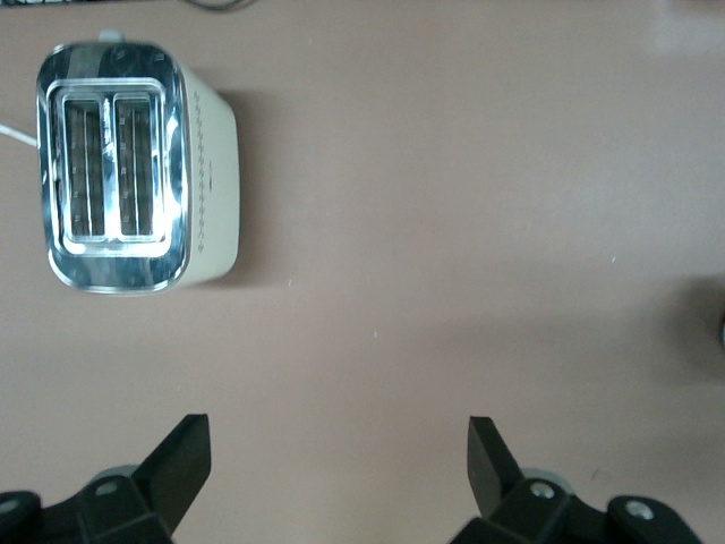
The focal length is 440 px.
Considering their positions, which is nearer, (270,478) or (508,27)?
(508,27)

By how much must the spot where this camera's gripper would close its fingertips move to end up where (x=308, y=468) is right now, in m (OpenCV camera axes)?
(-0.073, 0.217, 0.472)

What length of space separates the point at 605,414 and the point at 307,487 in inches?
17.29

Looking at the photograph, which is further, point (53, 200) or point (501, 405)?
point (501, 405)

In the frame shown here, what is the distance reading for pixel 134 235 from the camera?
1.495 feet

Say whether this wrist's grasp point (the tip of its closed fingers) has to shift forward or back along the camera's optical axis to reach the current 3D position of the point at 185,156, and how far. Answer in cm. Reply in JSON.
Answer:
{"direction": "forward", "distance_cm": 27.8}

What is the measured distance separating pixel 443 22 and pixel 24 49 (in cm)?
57.9

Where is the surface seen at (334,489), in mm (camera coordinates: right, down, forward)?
(-46, 309, 637)

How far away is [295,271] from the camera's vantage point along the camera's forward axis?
61.5 centimetres

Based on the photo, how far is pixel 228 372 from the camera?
630 mm

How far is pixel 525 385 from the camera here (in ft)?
2.02

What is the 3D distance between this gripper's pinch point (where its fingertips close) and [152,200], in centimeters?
41.4

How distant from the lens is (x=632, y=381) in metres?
0.61

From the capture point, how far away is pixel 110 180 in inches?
17.92

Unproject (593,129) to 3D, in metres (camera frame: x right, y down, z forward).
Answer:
(0.305, -0.198, 0.586)

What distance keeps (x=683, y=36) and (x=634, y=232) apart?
261 millimetres

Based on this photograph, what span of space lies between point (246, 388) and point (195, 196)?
300mm

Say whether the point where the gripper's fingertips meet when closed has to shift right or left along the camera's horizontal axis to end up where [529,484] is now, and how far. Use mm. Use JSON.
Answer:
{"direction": "right", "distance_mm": 51}

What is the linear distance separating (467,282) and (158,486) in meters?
0.53

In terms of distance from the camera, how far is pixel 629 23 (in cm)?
57.5

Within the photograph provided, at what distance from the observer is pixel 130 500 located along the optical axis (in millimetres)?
106

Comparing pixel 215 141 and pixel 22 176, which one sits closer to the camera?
pixel 215 141

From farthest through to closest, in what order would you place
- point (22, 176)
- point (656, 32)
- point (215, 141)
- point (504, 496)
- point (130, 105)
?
point (22, 176), point (656, 32), point (215, 141), point (130, 105), point (504, 496)

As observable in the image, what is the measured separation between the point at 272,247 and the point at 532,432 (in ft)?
1.48

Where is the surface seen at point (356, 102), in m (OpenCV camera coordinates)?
(-0.013, -0.237, 0.595)

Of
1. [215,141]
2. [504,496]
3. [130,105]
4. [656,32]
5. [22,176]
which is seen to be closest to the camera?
[504,496]

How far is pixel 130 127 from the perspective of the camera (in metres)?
0.46
